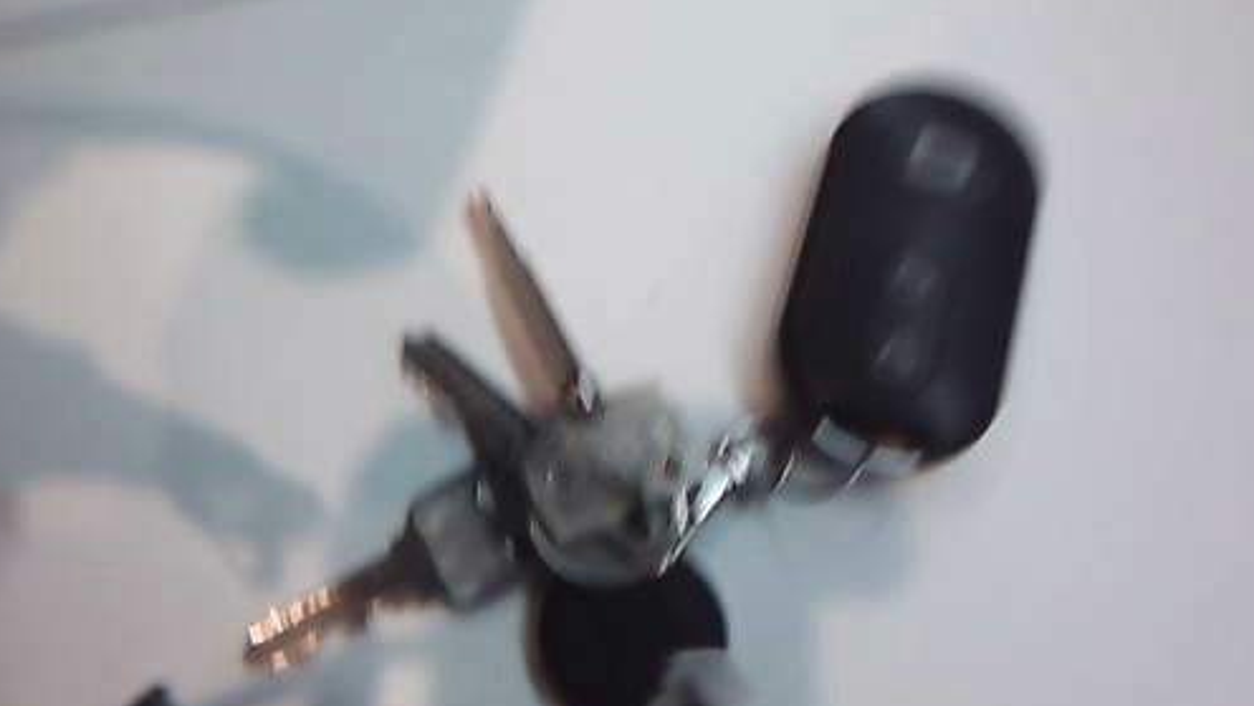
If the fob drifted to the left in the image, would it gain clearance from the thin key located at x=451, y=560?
no
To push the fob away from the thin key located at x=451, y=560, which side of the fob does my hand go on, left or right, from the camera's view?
left
